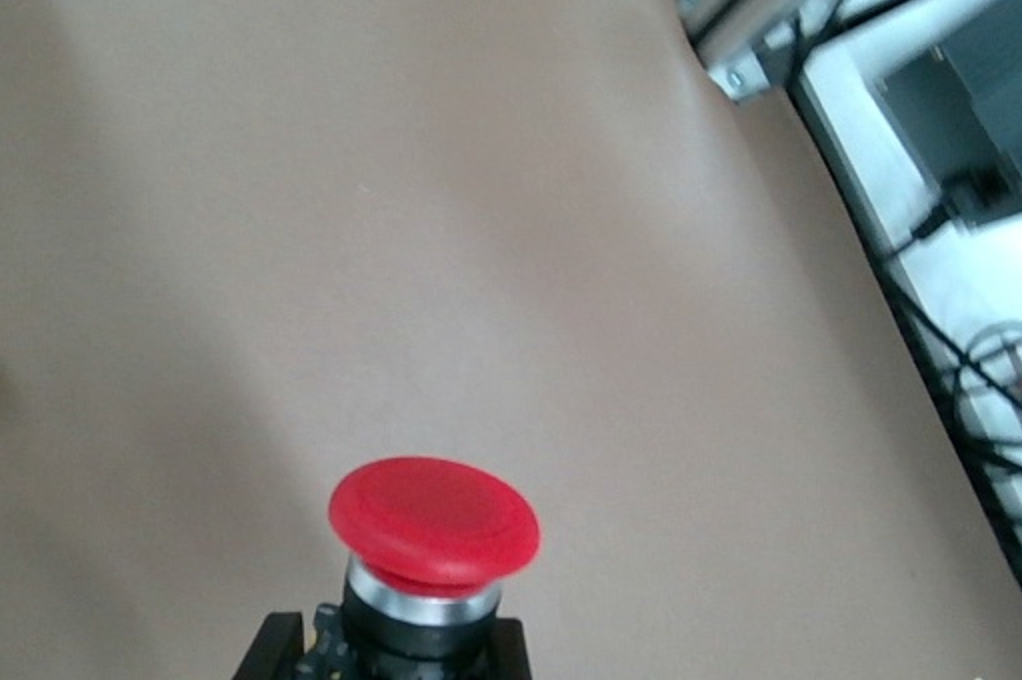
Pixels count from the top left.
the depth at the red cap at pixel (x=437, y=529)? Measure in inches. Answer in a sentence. The red cap at pixel (x=437, y=529) sits 5.3 in from the camera.
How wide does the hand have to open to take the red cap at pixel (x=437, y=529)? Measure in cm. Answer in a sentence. The true width of the red cap at pixel (x=437, y=529) is 3.7 cm.
